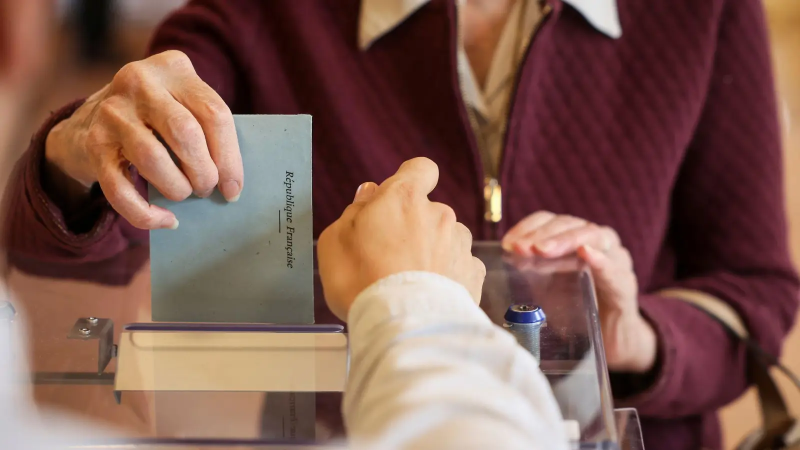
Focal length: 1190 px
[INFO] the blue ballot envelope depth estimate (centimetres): 64.9
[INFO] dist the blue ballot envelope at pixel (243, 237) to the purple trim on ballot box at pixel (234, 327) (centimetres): 5.6
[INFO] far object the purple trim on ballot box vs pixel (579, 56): pixel (579, 56)
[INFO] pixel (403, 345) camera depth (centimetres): 54.3
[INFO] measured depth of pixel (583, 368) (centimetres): 64.9
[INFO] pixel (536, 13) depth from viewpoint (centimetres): 97.9
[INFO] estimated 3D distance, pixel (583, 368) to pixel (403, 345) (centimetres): 14.6
